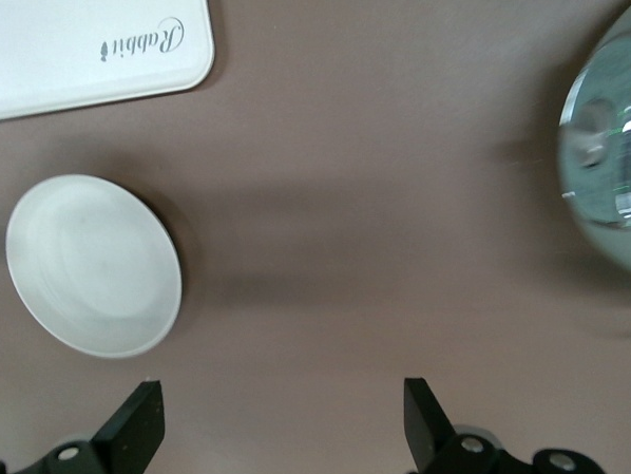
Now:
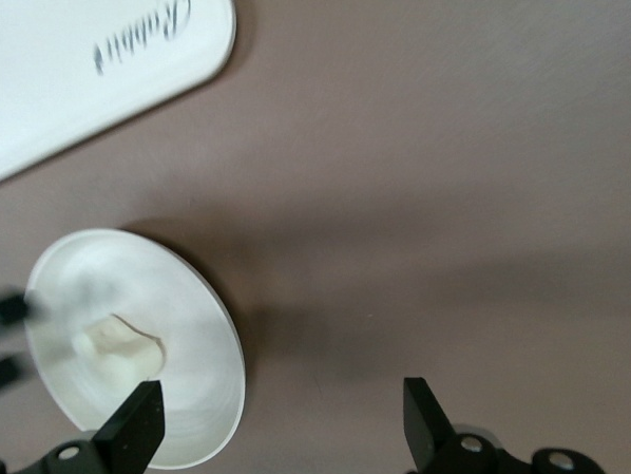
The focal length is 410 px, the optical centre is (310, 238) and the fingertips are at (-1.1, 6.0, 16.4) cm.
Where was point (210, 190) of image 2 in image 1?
[175, 162]
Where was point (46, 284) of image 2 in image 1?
[28, 211]
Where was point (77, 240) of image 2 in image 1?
[64, 180]
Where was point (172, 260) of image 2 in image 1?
[140, 207]
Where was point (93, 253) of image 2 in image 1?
[73, 192]
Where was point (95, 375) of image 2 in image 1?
[65, 292]
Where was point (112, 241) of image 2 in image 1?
[92, 185]
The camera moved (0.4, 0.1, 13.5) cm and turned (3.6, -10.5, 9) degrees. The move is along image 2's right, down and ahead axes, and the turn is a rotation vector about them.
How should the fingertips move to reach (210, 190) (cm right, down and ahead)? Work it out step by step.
Same point in image 1: (175, 162)
Lens distortion: small
With the camera's turn undone = (175, 162) rotated by (-3.6, 10.5, -9) degrees = (247, 206)
Parallax in x = 247 - 210 = 37 px
Pixels from centre = 247 - 310 = -63 px
Depth = (focal length * move right - pixels from centre * move ahead) / parallax = (410 * 0.4 - (-63) * 13.5) / 37 = (164 - (-850.5)) / 37 = 1014.5 / 37 = 27.4 cm
Right of the camera = (x - centre x) * depth / focal length = (210 - 310) * 27.4 / 410 = -6.7 cm
Down from the camera = (y - centre y) * depth / focal length = (190 - 238) * 27.4 / 410 = -3.2 cm
Offset = (right, down, depth) - fingertips = (-6.7, -3.2, 27.4) - (-1.1, 6.0, 16.4) = (-5.6, -9.2, 11.0) cm
Is that point where the fingertips would close? no
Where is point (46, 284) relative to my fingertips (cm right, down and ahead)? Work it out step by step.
Same point in image 1: (28, 211)
Lens distortion: small
With the camera's turn undone = (28, 211) rotated by (-3.6, 10.5, -9) degrees = (128, 273)
Parallax in x = 128 - 46 = 82 px
Pixels from centre = 128 - 310 = -182 px
Depth = (focal length * move right - pixels from centre * move ahead) / parallax = (410 * 0.4 - (-182) * 13.5) / 82 = (164 - (-2457)) / 82 = 2621 / 82 = 32.0 cm
Right of the camera ~ -20.8 cm
Down from the camera ~ 3.7 cm
Offset = (right, down, depth) - fingertips = (-20.8, 3.7, 32.0) - (-1.1, 6.0, 16.4) = (-19.7, -2.3, 15.6) cm
Is that point where the fingertips would close? no
